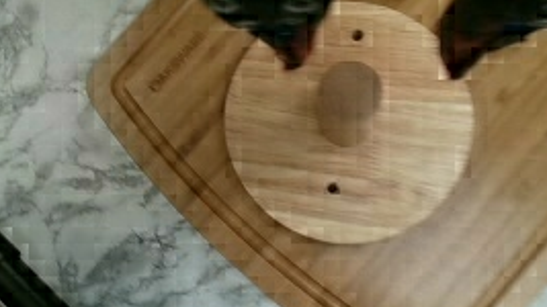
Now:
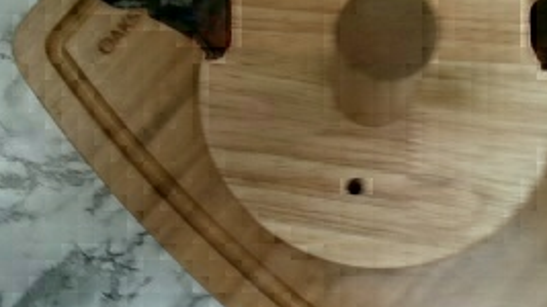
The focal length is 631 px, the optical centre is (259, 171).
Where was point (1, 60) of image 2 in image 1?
[73, 94]
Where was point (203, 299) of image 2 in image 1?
[225, 268]
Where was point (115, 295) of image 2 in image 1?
[162, 266]
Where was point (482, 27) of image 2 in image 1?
[420, 77]
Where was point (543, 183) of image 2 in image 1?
[461, 184]
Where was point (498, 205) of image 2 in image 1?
[429, 200]
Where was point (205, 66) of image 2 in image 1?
[228, 102]
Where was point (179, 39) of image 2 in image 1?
[209, 82]
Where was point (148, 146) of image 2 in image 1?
[186, 158]
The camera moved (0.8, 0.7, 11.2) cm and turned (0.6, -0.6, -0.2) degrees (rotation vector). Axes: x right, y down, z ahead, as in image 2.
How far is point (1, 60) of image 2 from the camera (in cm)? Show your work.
In image 1: (73, 94)
Lens distortion: small
Corrected for the turn = (73, 94) rotated by (-0.6, 0.6, 0.2) degrees = (81, 100)
Disparity in x = 81 - 1 = 80 px
Pixels from centre = 81 - 259 = -178 px
Depth = (focal length * move right - pixels from centre * move ahead) / disparity = (631 * 0.8 - (-178) * 11.2) / 80 = (504.8 - (-1993.6)) / 80 = 2498.4 / 80 = 31.2 cm
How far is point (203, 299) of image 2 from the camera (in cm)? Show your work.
In image 1: (225, 268)
Lens distortion: small
Corrected for the turn = (225, 268) rotated by (-0.6, 0.6, 0.2) degrees = (231, 275)
Disparity in x = 231 - 203 = 28 px
Pixels from centre = 231 - 259 = -28 px
Depth = (focal length * move right - pixels from centre * move ahead) / disparity = (631 * 0.8 - (-28) * 11.2) / 28 = (504.8 - (-313.6)) / 28 = 818.4 / 28 = 29.2 cm
